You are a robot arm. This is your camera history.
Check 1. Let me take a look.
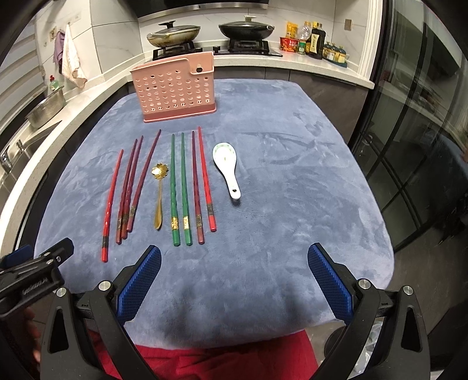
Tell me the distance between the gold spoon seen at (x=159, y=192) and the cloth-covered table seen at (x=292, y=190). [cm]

20.2 cm

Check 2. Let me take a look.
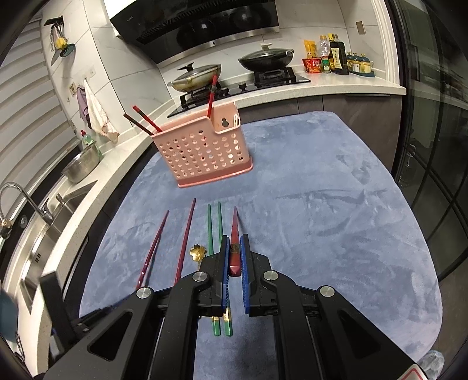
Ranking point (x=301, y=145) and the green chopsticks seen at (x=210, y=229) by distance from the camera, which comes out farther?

point (x=301, y=145)

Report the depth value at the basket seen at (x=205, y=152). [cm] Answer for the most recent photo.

35.7 cm

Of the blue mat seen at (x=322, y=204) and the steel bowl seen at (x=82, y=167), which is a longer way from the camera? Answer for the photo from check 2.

the steel bowl

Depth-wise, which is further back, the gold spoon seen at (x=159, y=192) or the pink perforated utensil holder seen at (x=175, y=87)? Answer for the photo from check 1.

the pink perforated utensil holder

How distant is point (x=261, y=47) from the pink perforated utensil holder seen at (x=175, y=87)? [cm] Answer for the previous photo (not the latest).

80.3 cm

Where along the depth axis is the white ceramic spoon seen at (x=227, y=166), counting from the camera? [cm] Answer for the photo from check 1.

27.8 cm

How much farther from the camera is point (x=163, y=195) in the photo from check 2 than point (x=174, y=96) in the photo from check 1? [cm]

8.8 cm

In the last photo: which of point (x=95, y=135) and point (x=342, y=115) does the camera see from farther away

point (x=95, y=135)

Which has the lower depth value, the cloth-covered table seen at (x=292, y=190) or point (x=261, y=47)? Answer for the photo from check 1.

the cloth-covered table seen at (x=292, y=190)

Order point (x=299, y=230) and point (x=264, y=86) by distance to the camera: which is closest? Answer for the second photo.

point (x=299, y=230)

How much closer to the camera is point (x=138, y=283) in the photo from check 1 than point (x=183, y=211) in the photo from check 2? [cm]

28.5 cm

